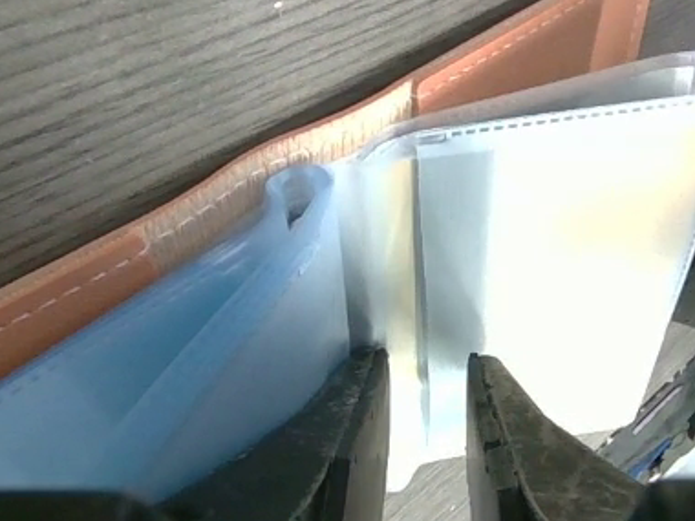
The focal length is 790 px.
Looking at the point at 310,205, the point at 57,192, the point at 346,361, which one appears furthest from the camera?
the point at 346,361

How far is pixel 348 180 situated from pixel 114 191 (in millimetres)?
33

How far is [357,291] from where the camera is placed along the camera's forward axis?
12.7cm

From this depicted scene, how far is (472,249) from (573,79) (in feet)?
0.109

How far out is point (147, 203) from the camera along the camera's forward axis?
0.100 meters

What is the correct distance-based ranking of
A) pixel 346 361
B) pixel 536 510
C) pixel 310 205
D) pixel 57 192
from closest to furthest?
pixel 536 510 → pixel 57 192 → pixel 310 205 → pixel 346 361

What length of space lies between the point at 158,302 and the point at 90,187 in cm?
1.7

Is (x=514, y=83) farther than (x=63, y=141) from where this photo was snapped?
Yes

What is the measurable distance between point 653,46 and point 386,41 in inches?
3.19

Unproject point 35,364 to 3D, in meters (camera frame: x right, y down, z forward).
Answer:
(-0.035, 0.012, 0.094)

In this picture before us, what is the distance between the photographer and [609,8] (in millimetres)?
136

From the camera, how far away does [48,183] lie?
3.52 inches

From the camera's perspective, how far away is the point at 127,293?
10.0cm

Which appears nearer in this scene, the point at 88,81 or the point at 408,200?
the point at 88,81

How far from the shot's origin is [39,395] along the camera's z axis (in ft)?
0.310

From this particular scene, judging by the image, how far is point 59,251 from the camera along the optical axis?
0.095m

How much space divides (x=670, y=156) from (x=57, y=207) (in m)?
0.087

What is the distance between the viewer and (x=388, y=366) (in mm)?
142

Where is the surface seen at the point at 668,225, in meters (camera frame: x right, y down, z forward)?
(0.054, -0.006, 0.129)

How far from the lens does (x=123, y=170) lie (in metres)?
0.095

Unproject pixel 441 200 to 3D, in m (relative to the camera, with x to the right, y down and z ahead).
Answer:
(0.015, -0.009, 0.122)

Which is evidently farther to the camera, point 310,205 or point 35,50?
point 310,205
